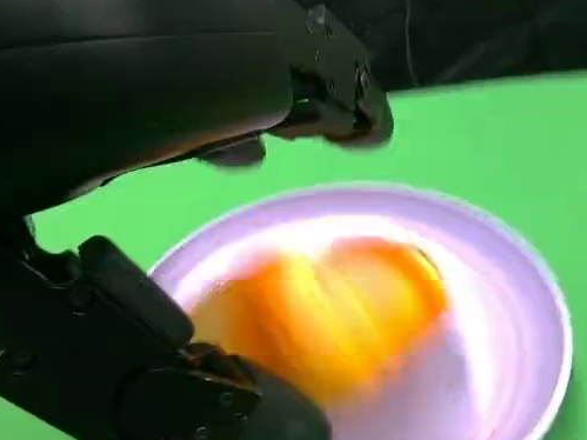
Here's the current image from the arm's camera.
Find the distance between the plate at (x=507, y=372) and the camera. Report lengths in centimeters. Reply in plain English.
Somewhere near 18.2 centimetres.
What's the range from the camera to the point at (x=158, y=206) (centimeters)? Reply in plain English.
36.5 centimetres.
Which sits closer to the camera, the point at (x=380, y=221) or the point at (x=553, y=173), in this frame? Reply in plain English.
The point at (x=380, y=221) is closest.
